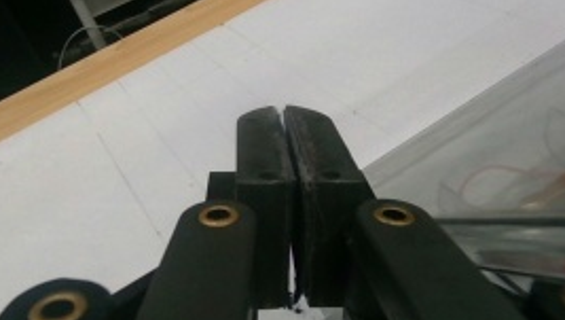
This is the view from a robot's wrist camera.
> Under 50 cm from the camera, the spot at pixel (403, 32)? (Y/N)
Y.
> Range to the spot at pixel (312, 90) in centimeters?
About 27.3 cm.
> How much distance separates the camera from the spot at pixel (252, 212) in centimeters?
It's 8.1 cm away.
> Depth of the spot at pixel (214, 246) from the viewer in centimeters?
Close to 7.1 cm.
